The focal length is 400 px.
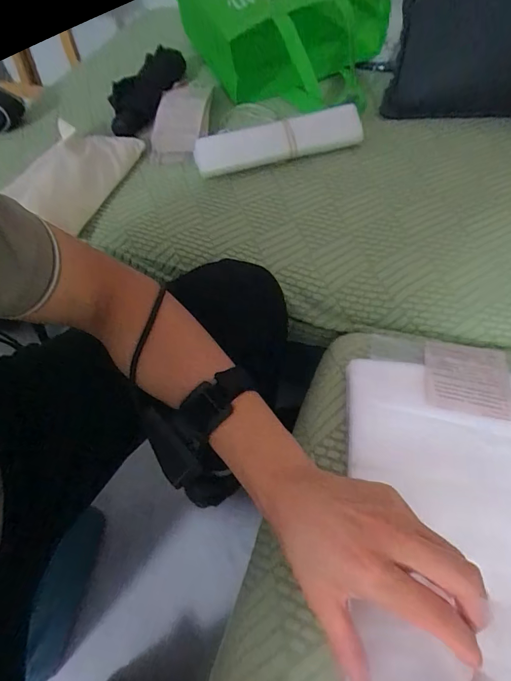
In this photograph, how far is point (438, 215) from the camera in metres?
0.53

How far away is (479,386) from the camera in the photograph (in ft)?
1.29

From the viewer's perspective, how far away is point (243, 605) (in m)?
0.35

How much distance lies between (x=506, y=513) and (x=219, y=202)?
1.651ft

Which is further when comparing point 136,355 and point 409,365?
point 409,365

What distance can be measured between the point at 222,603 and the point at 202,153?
2.513ft

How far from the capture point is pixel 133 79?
0.72m

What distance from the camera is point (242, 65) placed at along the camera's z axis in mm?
806

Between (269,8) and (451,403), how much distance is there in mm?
656

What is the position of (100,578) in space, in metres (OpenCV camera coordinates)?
(-0.280, 0.428, 0.726)

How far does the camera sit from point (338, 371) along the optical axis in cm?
45.7

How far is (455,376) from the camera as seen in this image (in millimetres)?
406

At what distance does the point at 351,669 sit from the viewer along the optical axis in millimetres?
267

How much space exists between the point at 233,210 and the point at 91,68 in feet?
1.48

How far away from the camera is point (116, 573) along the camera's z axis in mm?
733

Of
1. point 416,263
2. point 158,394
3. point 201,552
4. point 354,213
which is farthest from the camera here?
point 201,552

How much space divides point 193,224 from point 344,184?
225mm

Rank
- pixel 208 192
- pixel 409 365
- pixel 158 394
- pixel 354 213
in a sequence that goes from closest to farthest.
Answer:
pixel 158 394 < pixel 409 365 < pixel 354 213 < pixel 208 192

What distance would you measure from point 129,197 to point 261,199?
20.9 centimetres

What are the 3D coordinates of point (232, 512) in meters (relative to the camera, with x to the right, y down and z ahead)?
(-0.043, 0.330, 0.776)

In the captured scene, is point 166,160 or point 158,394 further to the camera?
point 166,160

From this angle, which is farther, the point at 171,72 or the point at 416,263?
the point at 171,72

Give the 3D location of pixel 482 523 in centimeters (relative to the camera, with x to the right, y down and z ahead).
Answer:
(18.6, 15.0, 33.0)
